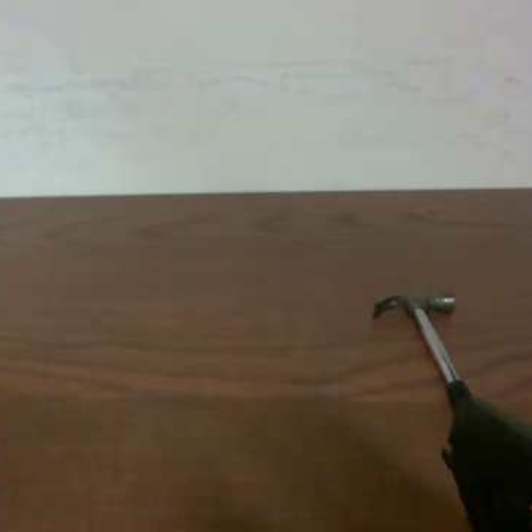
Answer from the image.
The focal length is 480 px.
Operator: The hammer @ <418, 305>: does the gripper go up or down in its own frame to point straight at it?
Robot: Down
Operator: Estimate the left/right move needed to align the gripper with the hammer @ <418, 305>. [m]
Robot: Right by 0.164 m
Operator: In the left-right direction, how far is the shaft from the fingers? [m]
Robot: Right by 0.159 m
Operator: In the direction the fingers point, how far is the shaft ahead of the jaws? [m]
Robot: 0.236 m
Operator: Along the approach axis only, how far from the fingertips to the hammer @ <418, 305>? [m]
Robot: 0.271 m
